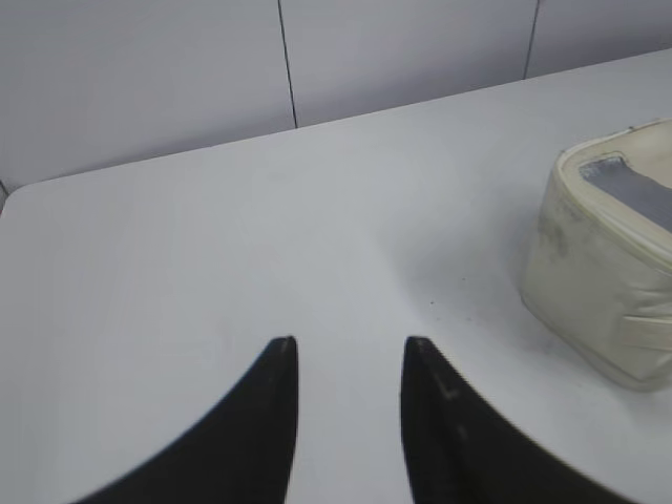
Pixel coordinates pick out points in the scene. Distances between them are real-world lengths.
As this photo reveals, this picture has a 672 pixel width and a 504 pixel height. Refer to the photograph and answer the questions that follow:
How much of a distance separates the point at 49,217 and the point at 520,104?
24.35 inches

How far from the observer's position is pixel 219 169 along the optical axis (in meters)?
0.657

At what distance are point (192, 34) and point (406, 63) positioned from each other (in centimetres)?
28.8

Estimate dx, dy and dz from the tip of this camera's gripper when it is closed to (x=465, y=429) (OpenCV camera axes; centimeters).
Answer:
(1.7, -0.6, -4.0)

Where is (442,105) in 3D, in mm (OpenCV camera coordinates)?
(150, -182, 731)

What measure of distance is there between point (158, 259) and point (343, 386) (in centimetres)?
25.0

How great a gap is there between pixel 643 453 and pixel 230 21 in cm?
58.3

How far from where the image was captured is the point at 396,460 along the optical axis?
0.371 metres

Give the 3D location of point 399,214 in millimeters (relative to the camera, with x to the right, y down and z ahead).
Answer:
(70, -22, 567)

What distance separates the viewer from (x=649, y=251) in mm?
320

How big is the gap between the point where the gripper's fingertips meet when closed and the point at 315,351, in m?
0.332

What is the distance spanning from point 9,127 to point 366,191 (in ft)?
1.405

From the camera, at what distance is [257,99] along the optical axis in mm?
692

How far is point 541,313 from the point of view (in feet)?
1.466

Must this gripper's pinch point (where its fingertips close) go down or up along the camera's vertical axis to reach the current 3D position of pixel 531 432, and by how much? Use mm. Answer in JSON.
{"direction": "down", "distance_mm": 109}

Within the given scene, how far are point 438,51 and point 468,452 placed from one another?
2.351 ft

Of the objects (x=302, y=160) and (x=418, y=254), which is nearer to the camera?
(x=418, y=254)

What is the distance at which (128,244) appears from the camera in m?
0.566

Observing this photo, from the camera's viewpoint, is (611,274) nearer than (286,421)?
No

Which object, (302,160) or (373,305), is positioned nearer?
(373,305)

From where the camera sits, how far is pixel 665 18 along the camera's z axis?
78.9cm

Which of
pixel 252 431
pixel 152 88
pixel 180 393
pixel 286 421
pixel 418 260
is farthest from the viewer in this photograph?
pixel 152 88

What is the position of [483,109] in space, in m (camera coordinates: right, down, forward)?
(0.203, -0.172, 0.713)

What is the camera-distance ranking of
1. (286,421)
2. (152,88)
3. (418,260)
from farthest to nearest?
1. (152,88)
2. (418,260)
3. (286,421)

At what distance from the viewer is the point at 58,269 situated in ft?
1.785

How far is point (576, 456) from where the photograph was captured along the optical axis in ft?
1.200

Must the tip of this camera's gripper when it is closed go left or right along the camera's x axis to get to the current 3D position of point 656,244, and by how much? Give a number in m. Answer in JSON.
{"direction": "right", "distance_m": 0.194}
